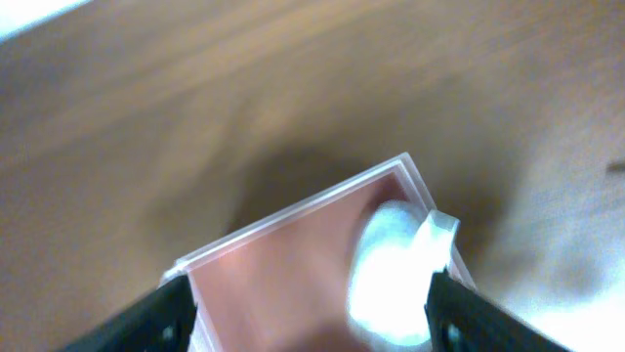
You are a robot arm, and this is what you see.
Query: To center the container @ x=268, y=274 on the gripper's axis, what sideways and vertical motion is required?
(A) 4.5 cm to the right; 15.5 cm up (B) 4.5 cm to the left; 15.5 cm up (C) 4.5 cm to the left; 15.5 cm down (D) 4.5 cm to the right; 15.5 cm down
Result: C
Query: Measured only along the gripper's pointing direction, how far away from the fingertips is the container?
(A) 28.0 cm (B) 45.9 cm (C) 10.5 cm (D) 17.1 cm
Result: D
